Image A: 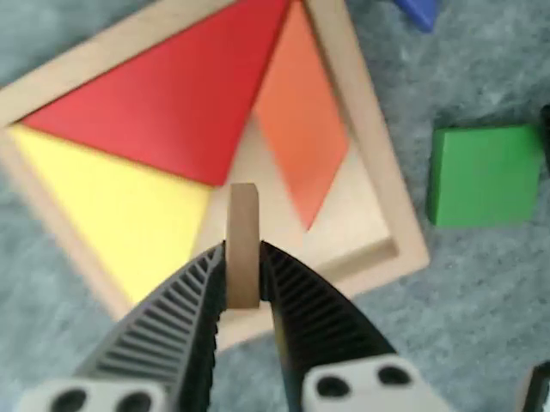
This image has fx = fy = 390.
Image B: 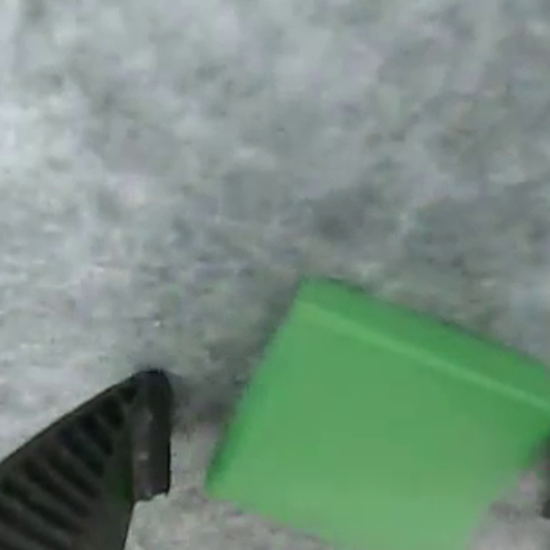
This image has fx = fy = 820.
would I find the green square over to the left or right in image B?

right

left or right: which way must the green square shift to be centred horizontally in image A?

left

